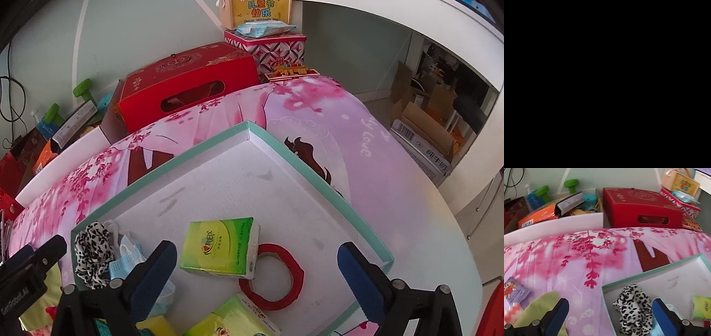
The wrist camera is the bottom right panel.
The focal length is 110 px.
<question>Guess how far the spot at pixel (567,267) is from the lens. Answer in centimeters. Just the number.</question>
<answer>22.8</answer>
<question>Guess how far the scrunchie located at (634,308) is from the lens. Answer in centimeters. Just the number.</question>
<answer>13.5</answer>
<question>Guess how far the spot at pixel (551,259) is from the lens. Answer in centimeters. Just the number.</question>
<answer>24.2</answer>
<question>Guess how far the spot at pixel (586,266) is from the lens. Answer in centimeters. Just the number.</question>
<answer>23.2</answer>
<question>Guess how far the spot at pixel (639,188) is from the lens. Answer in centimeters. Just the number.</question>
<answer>55.1</answer>
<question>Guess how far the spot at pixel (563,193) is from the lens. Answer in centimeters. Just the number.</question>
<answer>50.7</answer>
